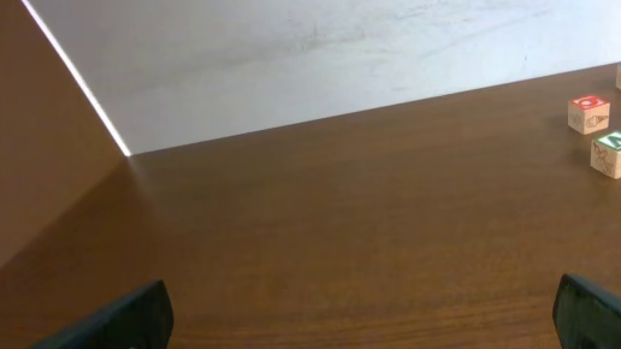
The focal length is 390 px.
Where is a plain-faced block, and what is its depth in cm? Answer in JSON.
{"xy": [587, 108], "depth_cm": 41.6}
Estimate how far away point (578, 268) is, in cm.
28.4
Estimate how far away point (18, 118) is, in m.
0.557
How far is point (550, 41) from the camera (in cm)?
56.1
